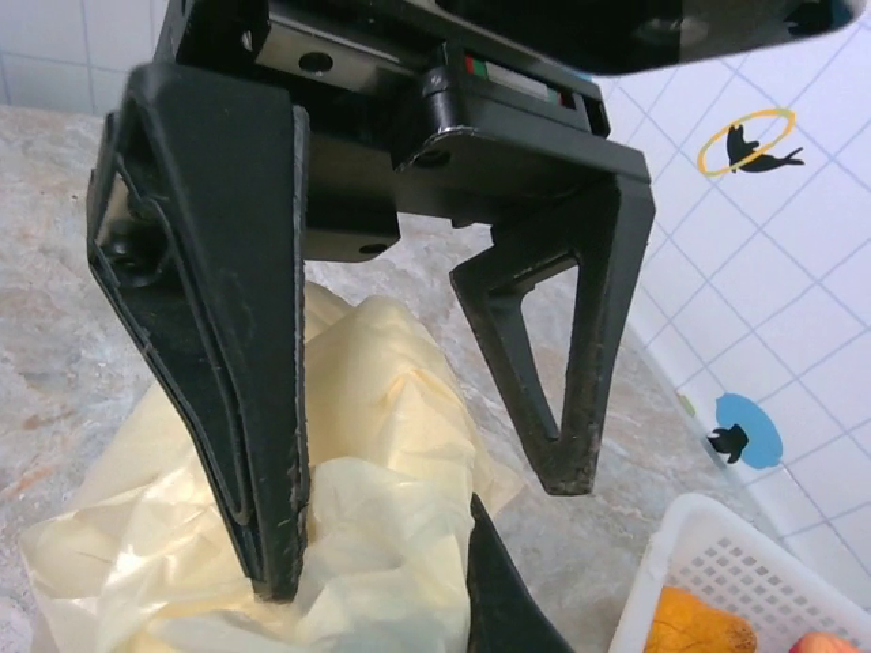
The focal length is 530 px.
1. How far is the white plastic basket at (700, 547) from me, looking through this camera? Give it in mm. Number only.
396
